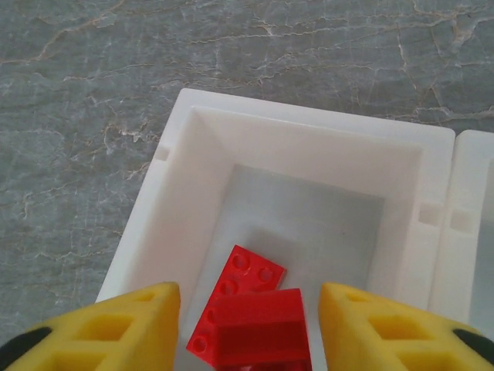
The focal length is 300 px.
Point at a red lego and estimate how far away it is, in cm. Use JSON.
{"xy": [261, 331], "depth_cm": 9.2}
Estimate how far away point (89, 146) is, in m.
0.251
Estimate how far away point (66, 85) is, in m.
0.280
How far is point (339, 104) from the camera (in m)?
0.211
